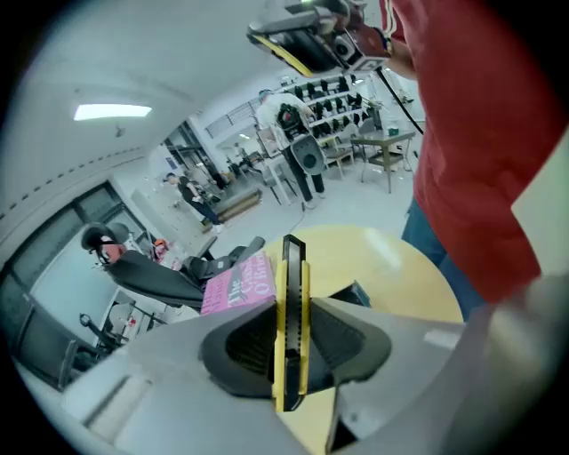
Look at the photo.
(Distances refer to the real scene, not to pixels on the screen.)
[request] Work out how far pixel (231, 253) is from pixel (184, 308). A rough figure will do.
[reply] 1.4 meters.
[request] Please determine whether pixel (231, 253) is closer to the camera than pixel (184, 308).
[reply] Yes.
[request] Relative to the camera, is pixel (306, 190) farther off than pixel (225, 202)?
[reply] No.
